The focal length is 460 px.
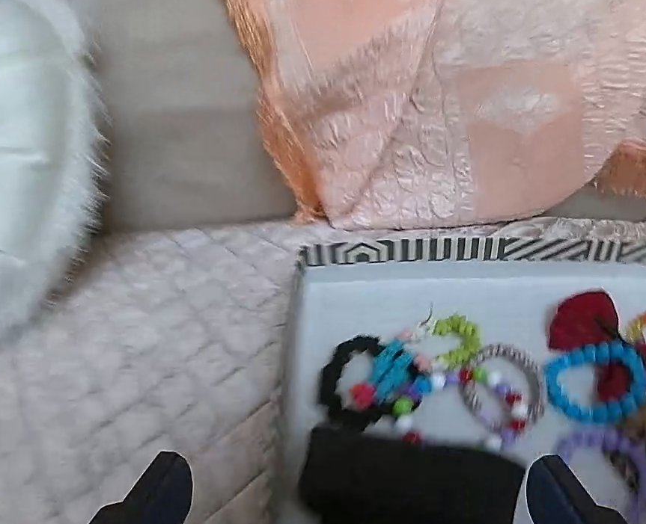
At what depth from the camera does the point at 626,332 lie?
0.276 m

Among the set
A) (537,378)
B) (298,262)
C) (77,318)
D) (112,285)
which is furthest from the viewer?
(112,285)

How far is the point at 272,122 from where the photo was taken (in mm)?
365

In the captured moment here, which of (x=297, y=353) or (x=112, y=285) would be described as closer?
(x=297, y=353)

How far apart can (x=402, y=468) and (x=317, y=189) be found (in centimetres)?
28.8

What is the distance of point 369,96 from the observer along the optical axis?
369 millimetres

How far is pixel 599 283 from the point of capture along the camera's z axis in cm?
31.8

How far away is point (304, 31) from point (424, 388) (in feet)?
0.935

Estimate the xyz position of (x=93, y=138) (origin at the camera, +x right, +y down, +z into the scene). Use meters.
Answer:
(-0.197, -0.113, 0.356)

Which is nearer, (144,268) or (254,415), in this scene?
(254,415)

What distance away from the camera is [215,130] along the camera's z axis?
433 millimetres

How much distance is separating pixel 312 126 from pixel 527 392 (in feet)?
0.888

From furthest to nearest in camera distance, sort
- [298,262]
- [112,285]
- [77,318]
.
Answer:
[112,285]
[77,318]
[298,262]

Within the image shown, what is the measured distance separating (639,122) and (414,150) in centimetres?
20.9

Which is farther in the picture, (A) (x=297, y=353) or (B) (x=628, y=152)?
(B) (x=628, y=152)

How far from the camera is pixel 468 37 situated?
0.343 meters

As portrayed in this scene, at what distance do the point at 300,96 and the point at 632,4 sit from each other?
11.89 inches

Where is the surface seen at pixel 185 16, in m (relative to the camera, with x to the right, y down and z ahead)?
(-0.131, -0.237, 0.380)

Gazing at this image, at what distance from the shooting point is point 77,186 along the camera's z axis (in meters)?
0.346

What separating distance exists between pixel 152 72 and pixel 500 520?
456 mm

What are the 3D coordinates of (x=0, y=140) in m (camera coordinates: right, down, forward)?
(-0.264, -0.113, 0.304)

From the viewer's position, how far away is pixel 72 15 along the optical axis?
1.150 ft

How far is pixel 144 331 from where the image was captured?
1.122 ft
